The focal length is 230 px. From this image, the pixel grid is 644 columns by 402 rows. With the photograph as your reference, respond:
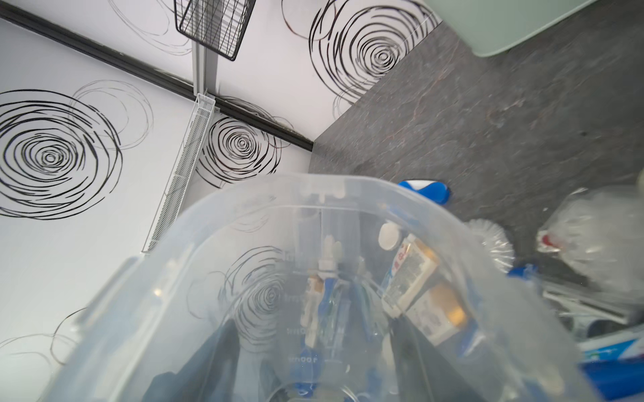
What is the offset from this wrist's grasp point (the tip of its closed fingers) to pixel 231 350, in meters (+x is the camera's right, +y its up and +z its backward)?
(-0.033, -0.004, 0.007)

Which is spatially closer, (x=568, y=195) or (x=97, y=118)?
(x=568, y=195)

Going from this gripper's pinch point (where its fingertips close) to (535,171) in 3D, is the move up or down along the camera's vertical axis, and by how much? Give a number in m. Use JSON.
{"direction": "up", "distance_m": 0.077}

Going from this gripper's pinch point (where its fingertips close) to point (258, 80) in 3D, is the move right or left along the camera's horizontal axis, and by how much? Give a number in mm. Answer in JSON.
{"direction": "left", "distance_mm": 175}

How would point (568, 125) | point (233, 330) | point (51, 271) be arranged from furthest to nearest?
point (51, 271) → point (568, 125) → point (233, 330)

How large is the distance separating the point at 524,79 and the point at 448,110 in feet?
0.30

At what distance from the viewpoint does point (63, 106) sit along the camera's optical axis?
606 mm

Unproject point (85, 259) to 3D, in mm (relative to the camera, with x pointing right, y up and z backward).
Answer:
(-581, -142, -569)

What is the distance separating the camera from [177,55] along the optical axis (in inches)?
25.12

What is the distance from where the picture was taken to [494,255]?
0.22 m

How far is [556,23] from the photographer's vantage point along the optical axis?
0.24 m

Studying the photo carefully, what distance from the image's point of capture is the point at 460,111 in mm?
316

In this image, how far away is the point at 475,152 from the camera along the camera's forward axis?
0.28 meters

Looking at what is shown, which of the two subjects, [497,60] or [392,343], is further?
[497,60]

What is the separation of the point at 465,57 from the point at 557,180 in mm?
223

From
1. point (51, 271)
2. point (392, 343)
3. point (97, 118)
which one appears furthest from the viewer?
point (97, 118)

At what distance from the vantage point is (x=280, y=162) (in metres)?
0.86

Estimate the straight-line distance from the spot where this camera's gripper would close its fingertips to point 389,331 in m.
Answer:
0.05

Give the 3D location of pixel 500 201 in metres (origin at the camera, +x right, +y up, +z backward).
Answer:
(0.199, -0.001, -0.241)

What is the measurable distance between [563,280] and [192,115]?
852 millimetres

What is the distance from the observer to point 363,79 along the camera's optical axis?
59.4 cm

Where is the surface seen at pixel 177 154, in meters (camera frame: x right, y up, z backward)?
(-0.428, 0.133, -0.702)

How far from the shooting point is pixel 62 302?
0.54 meters

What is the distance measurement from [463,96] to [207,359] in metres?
0.40

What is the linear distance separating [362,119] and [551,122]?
381mm

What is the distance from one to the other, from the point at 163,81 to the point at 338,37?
1.843 feet

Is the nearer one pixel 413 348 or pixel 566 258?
pixel 413 348
